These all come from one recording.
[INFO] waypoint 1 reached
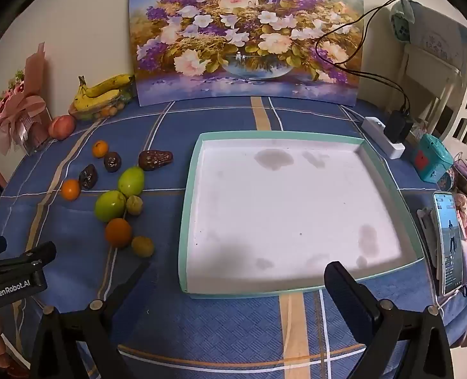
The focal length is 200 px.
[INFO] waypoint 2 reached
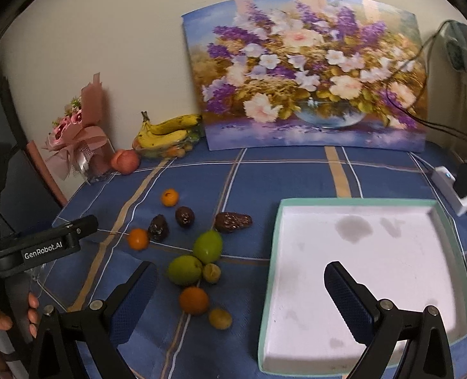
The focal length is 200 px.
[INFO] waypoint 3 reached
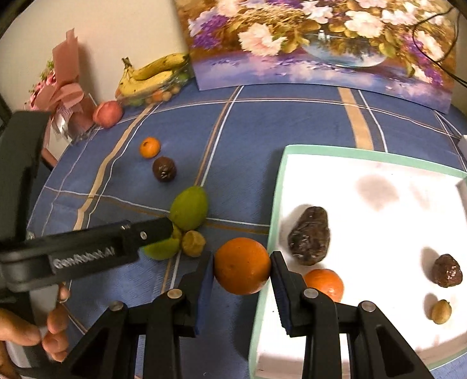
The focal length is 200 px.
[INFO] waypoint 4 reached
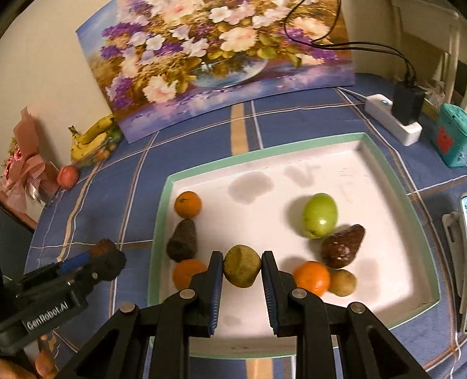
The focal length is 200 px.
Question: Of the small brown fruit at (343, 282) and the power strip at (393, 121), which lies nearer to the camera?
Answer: The small brown fruit.

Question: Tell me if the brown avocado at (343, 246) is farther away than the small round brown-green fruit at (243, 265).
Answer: Yep.

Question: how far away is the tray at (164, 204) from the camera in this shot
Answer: 0.252 m.

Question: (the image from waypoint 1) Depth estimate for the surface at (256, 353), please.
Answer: 0.130 m.

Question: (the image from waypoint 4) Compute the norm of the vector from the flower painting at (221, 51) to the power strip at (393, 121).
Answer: 0.341 m.

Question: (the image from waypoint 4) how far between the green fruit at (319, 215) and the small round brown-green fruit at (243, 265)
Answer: 0.101 m.

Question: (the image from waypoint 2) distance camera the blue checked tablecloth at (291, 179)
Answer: 0.346 m.

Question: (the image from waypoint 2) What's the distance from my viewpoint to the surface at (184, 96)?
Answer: 0.515 m.

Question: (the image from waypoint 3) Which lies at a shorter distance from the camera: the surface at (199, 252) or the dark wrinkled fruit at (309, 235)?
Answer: The dark wrinkled fruit at (309, 235).

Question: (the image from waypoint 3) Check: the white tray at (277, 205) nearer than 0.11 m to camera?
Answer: Nope.

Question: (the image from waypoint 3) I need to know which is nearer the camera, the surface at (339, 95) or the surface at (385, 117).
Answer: The surface at (385, 117).

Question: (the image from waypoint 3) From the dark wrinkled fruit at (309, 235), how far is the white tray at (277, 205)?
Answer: 0.043 m.

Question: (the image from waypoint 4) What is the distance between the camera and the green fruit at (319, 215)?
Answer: 0.166 m.

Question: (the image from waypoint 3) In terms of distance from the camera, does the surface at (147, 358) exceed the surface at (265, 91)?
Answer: Nope.

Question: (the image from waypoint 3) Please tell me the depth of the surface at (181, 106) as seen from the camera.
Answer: 0.370 m.

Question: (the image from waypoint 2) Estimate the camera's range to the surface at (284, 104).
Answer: 0.398 m.

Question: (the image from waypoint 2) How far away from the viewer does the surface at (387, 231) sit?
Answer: 0.218 m.

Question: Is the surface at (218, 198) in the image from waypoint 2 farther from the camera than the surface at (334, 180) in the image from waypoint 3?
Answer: Yep.

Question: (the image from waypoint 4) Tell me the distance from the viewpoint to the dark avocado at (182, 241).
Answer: 0.197 m.

